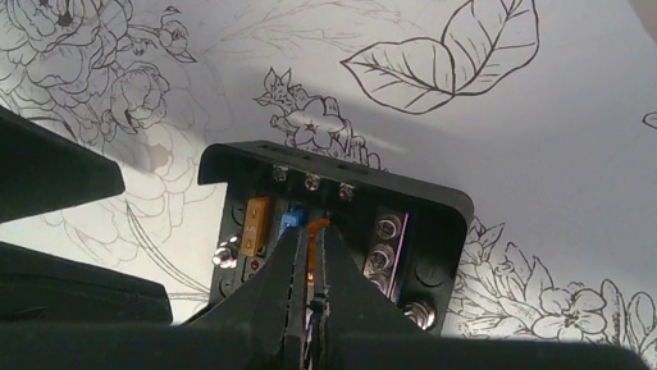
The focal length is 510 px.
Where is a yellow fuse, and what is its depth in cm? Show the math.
Pixel: (256, 223)
Edge pixels: (252, 255), (259, 197)
Size in pixels = √((259 - 252)² + (255 - 197)²) = 58 px
Real size ≈ 1.9 cm
Distance from the camera = focal length · real size / size in pixels = 510 · 1.9 / 58 = 16.7 cm
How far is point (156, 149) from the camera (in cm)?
21.5
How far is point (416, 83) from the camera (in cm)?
17.2
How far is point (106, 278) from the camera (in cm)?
13.4
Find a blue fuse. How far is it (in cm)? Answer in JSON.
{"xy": [293, 214], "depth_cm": 16.2}
